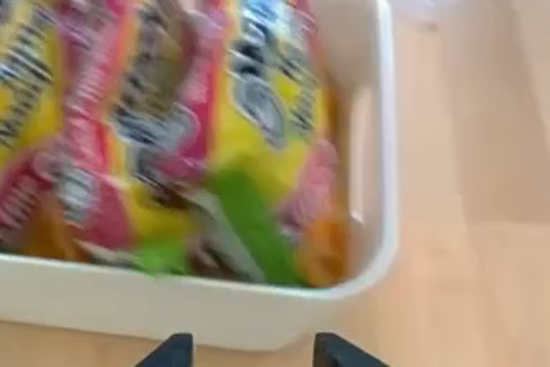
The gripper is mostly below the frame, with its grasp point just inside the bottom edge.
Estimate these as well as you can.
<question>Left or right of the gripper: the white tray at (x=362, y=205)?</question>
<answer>Right, as far as I can tell.</answer>
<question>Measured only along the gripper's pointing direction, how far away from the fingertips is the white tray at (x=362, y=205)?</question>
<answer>8.4 centimetres from the fingertips.</answer>
